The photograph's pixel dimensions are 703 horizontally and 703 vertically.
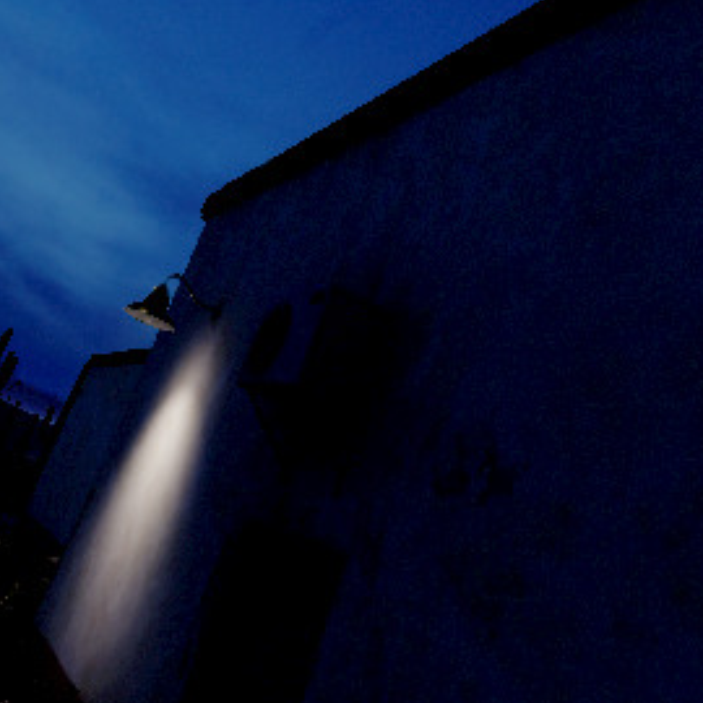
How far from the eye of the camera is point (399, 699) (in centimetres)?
334

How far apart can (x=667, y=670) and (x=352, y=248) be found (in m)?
3.15

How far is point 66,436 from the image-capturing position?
17.8 meters

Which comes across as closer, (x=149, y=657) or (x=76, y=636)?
(x=149, y=657)

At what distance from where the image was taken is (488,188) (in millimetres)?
4131

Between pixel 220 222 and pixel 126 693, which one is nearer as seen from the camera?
pixel 126 693

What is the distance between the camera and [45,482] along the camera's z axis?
17.5 m

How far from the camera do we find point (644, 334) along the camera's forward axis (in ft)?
9.72

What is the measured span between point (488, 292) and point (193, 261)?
513 centimetres

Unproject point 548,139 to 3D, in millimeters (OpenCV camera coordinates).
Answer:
(902, -989, 3858)

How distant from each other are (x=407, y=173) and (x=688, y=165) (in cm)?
213

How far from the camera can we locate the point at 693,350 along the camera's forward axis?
2.77 meters

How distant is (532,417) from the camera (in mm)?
3277

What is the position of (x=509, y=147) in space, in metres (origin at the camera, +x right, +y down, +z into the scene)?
(0.77, -1.02, 4.12)

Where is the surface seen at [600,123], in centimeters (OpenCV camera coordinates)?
(105, -98, 357)

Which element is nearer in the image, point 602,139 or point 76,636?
point 602,139

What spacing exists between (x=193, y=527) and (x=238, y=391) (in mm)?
899

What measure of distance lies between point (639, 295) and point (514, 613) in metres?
1.12

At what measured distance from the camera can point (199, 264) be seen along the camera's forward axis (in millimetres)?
8174

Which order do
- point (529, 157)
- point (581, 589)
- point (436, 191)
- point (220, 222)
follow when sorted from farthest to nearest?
point (220, 222)
point (436, 191)
point (529, 157)
point (581, 589)

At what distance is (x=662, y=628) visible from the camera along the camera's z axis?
2557 millimetres

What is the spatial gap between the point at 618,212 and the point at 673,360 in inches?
28.0

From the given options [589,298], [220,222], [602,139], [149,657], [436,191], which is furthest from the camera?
[220,222]
